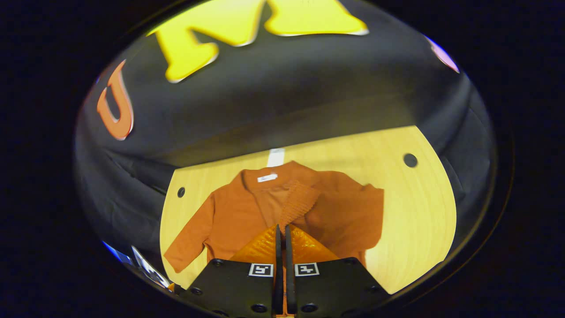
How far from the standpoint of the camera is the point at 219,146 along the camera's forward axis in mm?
413

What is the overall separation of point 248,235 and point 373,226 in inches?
11.57

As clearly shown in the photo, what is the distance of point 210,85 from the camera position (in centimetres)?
19.6

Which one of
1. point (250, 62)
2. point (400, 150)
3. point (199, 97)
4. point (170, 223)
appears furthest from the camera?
point (170, 223)

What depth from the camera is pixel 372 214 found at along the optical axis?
0.823 ft

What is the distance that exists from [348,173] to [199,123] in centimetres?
40.4

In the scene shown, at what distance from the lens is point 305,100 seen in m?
0.27

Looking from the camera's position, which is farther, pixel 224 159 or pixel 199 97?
pixel 224 159

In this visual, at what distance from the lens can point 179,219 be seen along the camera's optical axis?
0.41 metres

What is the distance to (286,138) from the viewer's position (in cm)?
41.6

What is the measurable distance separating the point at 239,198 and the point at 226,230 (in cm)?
11.7

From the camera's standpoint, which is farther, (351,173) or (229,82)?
(351,173)

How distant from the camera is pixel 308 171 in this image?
36.3cm

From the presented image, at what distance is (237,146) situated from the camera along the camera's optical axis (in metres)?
0.42

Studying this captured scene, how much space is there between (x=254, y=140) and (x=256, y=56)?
277mm

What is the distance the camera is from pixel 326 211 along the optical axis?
0.922ft

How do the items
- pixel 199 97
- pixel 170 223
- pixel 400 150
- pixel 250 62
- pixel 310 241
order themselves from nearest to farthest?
pixel 310 241 → pixel 250 62 → pixel 199 97 → pixel 400 150 → pixel 170 223

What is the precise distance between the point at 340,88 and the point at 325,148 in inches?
8.61

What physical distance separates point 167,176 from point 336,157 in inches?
33.33

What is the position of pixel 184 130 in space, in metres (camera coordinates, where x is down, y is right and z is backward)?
(-0.095, -0.259, -0.300)

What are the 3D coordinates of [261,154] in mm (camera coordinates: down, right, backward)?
(-31, -74, -472)

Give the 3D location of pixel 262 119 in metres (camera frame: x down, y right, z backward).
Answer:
(-0.114, -0.047, -0.313)

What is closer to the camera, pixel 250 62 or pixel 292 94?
pixel 250 62
